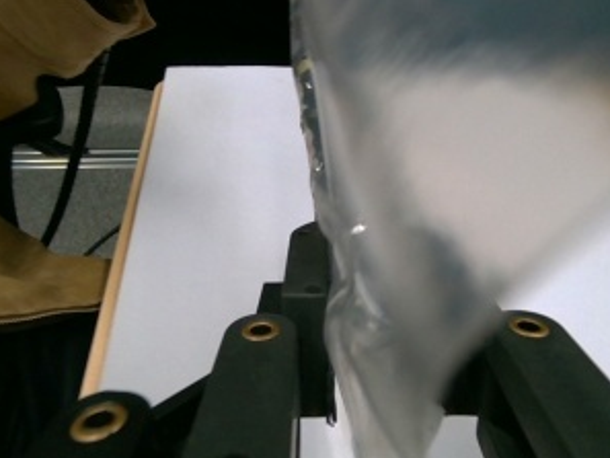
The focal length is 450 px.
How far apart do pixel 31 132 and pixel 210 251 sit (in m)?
0.228

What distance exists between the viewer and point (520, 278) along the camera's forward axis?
334mm

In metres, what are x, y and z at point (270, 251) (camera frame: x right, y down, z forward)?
(-0.026, 0.017, 0.346)

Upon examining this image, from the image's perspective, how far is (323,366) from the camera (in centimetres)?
7.9

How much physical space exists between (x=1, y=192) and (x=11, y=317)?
18.6 cm

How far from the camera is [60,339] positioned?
36.7 centimetres

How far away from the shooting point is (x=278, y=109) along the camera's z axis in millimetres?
469

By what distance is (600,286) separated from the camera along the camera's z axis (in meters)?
0.332

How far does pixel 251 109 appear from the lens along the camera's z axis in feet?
1.535

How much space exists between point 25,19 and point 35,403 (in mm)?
265

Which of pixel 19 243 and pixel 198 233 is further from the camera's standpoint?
pixel 19 243

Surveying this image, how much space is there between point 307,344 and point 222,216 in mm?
299

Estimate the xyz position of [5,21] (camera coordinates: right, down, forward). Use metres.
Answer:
(-0.193, -0.134, 0.295)

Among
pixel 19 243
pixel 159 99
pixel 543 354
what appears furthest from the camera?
pixel 159 99

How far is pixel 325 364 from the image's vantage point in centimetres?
7.9

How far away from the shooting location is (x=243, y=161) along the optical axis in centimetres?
41.5

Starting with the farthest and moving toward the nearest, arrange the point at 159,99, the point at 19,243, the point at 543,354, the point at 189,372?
the point at 159,99 > the point at 19,243 > the point at 189,372 > the point at 543,354

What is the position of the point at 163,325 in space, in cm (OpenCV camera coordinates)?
(-9.4, 6.5, 30.4)

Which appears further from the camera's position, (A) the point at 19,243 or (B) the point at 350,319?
(A) the point at 19,243

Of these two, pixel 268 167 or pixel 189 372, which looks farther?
pixel 268 167

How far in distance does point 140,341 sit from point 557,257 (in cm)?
31.8

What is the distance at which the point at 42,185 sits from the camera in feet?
4.277

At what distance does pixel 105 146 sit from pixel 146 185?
3.804 feet
